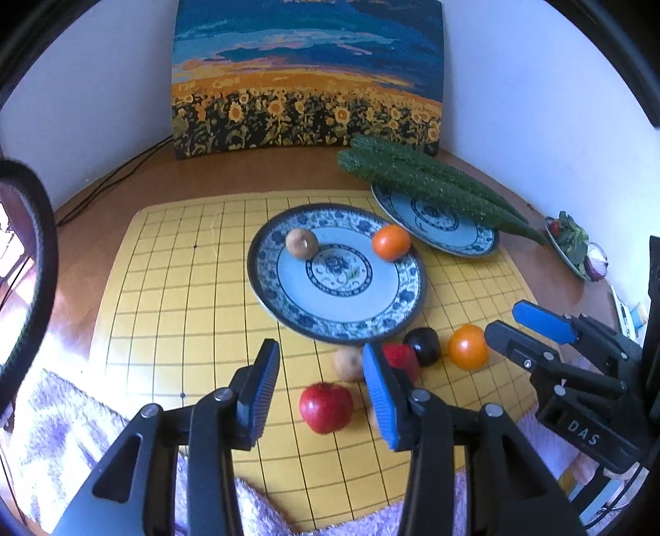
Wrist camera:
the blue-patterned plate seen at [342, 296] est. width (millimeters): 145
range to the red apple seen at [326, 404] (millimeters): 121
camera depth of the orange seen at [468, 349] (millimeters): 151
range to the blue-patterned plate seen at [342, 296] (millimeters): 193
